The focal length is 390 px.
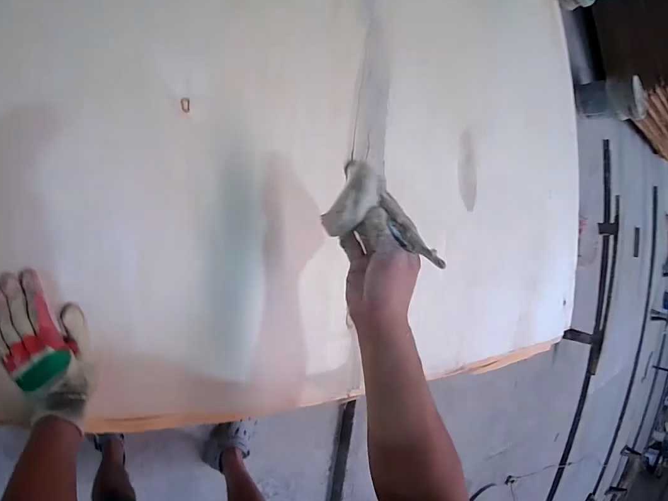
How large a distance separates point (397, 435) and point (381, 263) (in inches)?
7.14

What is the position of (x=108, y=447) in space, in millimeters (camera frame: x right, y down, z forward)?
(-634, 544, 842)

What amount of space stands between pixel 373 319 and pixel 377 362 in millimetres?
47

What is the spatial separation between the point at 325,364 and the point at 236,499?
0.607 metres

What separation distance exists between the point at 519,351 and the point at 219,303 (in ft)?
2.404

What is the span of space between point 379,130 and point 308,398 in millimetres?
454

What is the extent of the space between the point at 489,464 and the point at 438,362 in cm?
163.3

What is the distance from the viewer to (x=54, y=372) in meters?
0.364

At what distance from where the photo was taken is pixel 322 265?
0.587 metres

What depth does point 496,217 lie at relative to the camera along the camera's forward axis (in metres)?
0.792

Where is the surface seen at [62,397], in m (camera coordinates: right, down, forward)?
(-0.334, 0.175, 0.362)

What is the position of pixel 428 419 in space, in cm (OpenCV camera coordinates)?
(10.0, 17.7, 37.0)

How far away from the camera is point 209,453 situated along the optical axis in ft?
3.570

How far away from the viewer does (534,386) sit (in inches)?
79.61

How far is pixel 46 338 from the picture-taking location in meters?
0.365

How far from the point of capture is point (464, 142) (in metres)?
0.733

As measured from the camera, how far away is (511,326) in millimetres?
841

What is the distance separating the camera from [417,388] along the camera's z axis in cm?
38.4
